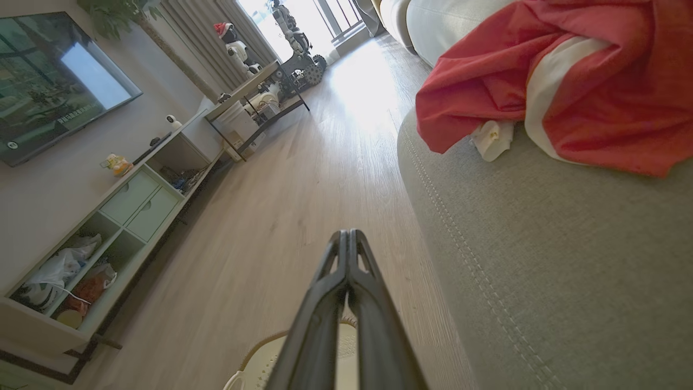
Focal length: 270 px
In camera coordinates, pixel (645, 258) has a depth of 5.3 inches.
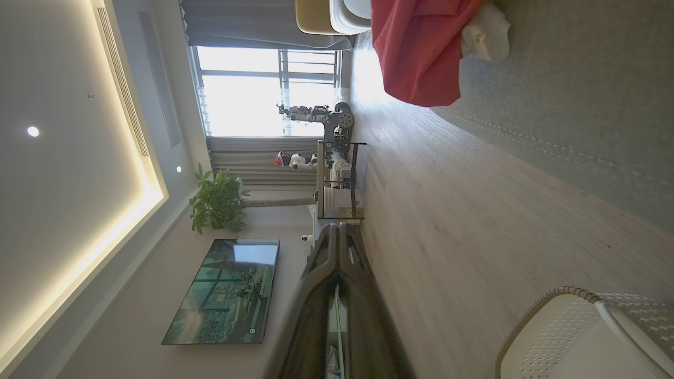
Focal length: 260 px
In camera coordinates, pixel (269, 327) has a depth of 82.0 inches.
